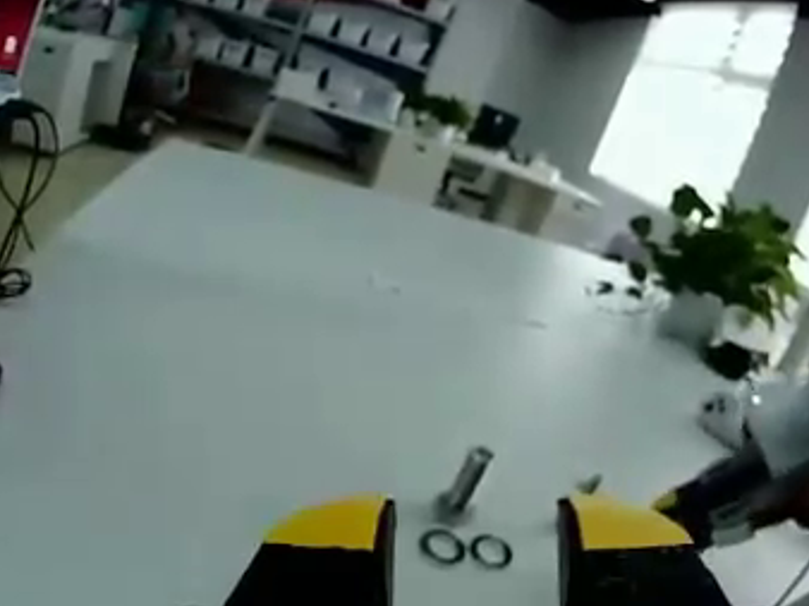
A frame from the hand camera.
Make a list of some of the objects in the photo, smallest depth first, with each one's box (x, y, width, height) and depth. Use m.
- metal cylinder: [438, 446, 55, 71], 0.364 m
- green potted plant: [625, 184, 177, 163], 1.013 m
- white cabinet: [14, 29, 120, 120], 2.595 m
- white desk: [244, 84, 354, 158], 3.200 m
- white cabinet: [371, 129, 81, 77], 3.205 m
- green potted plant: [409, 91, 67, 50], 3.570 m
- white cabinet: [539, 194, 62, 55], 3.649 m
- black computer monitor: [467, 103, 52, 48], 3.866 m

